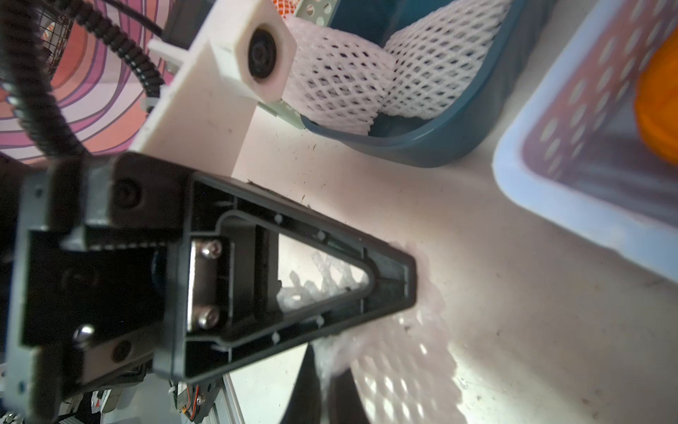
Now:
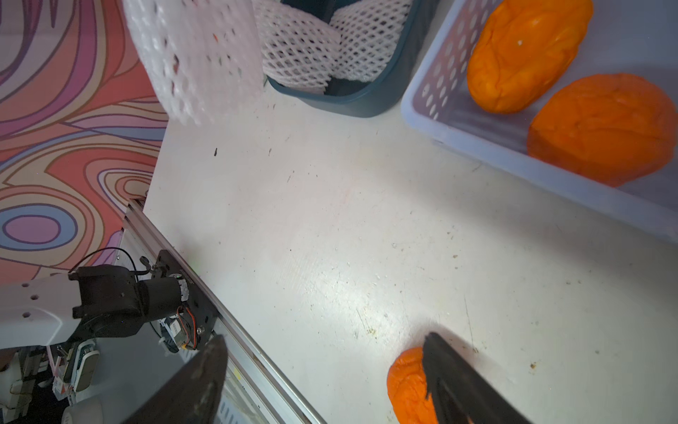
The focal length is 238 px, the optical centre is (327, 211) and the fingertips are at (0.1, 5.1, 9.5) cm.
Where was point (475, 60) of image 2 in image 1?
[670, 74]
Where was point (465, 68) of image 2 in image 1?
[627, 91]
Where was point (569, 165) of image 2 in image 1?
out of view
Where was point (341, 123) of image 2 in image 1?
[393, 172]
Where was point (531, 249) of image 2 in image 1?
out of view
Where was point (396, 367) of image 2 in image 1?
out of view
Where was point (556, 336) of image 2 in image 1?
out of view
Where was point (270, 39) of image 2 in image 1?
[299, 67]
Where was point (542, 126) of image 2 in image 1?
out of view
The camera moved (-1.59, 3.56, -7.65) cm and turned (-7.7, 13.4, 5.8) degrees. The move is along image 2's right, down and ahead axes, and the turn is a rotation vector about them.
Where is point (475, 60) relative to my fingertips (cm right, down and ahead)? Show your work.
In image 1: (670, 74)
Lens distortion: small
Corrected for the turn = (670, 74) rotated by (7.7, -13.4, -5.8) degrees = (546, 42)
Shift in x = 546 - 475 = 71 px
Pixels from centre = 546 - 327 = 219 px
Depth = (focal length × move right - pixels from centre × move ahead) / shift = (238 × (-1.59) - 219 × (-7.65)) / 71 = (-378.42 - (-1675.35)) / 71 = 1296.93 / 71 = 18.3 cm
Right of the camera ≈ 11.5 cm
Down from the camera ≈ -10.9 cm
From the fingertips = (right, down, depth) - fingertips = (11.5, -10.9, 18.3) - (0.1, 5.1, 9.5) = (11.4, -16.0, 8.8) cm
Between the fingers? no
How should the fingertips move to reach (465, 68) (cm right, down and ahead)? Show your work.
In image 1: (627, 91)
Lens distortion: small
Corrected for the turn = (627, 91) rotated by (7.7, -13.4, -5.8) degrees = (518, 56)
Shift in x = 518 - 465 = 53 px
Pixels from centre = 518 - 327 = 191 px
Depth = (focal length × move right - pixels from centre × move ahead) / shift = (238 × (-1.59) - 191 × (-7.65)) / 53 = (-378.42 - (-1461.15)) / 53 = 1082.73 / 53 = 20.4 cm
Right of the camera ≈ 11.9 cm
Down from the camera ≈ -11.5 cm
From the fingertips = (right, down, depth) - fingertips = (11.9, -11.5, 20.4) - (0.1, 5.1, 9.5) = (11.8, -16.6, 10.9) cm
Between the fingers? no
